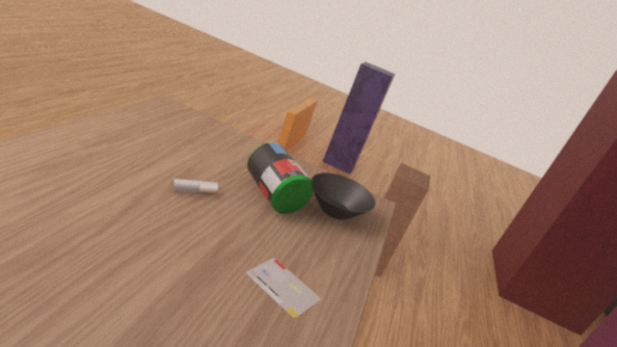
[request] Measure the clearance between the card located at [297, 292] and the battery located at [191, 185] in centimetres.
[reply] 14.7 cm.
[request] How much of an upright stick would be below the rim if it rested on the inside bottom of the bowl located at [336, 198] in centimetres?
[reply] 3.8 cm.
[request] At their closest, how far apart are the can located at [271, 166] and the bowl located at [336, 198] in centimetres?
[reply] 0.7 cm.
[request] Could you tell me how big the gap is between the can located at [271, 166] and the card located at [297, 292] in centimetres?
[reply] 9.9 cm.
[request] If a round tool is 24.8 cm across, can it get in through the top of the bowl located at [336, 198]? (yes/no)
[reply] No.
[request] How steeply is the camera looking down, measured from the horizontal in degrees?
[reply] 26 deg.
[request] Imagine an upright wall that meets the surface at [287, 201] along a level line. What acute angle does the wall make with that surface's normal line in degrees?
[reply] 90 deg.
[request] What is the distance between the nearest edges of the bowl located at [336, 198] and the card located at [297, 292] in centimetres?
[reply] 14.1 cm.
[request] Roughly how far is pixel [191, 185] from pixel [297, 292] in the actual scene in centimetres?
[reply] 22.9 cm.
